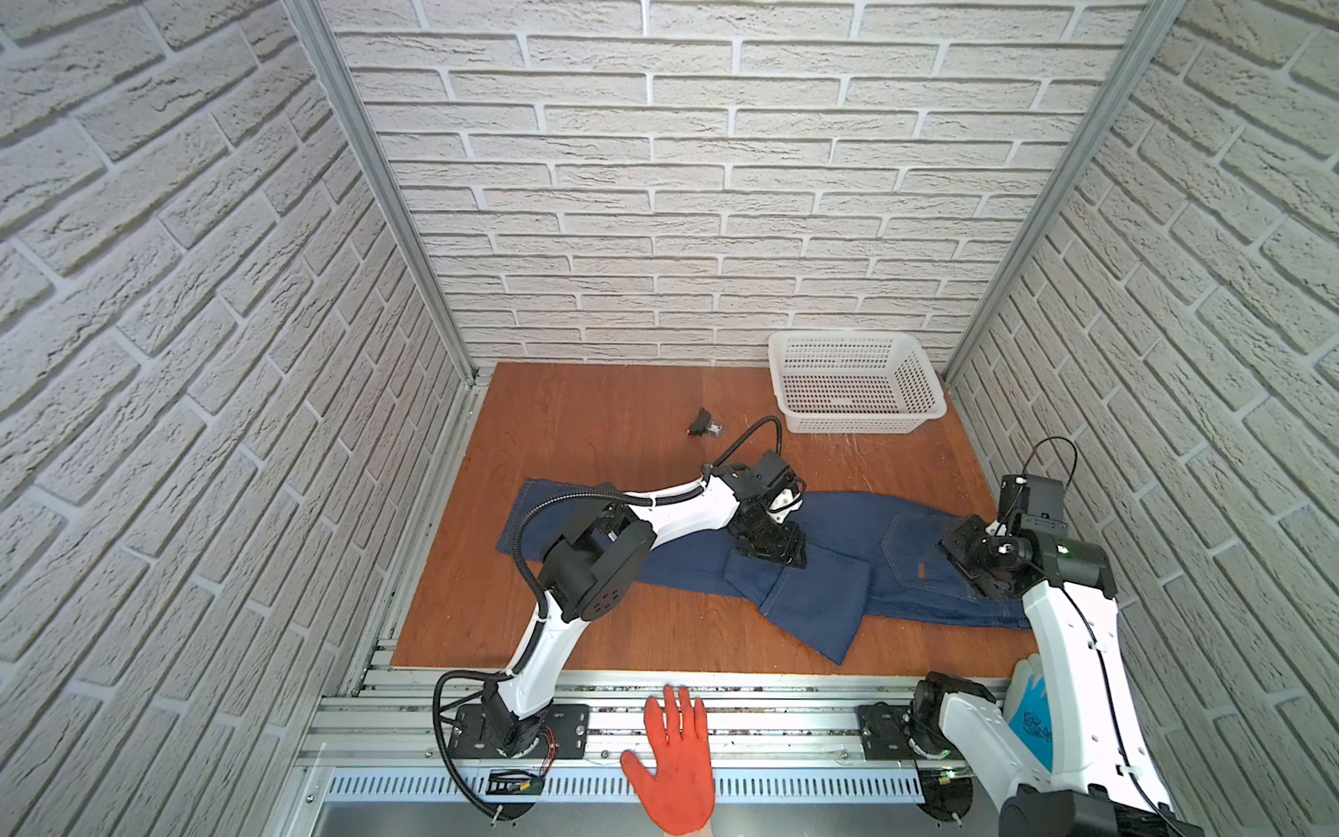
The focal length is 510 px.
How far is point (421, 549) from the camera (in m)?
0.960
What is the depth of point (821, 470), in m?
1.074
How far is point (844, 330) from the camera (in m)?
1.200
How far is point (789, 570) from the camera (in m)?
0.903
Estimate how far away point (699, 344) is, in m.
1.226
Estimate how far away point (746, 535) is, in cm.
81.0
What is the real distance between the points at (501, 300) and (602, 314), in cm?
22.4
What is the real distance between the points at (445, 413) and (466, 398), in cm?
7.4
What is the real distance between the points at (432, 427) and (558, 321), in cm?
36.6
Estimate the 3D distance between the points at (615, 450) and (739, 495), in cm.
46.8
